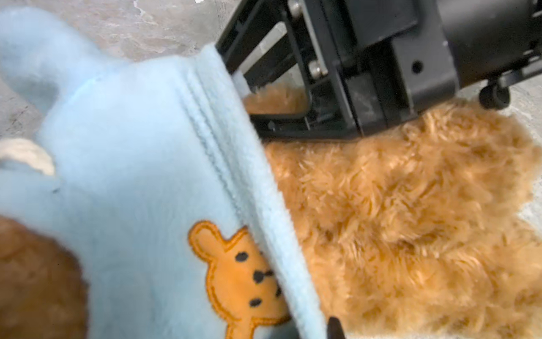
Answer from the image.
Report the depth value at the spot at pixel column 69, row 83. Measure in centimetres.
12.2
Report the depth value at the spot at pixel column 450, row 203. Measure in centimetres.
10.9
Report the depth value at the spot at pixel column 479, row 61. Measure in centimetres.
9.0
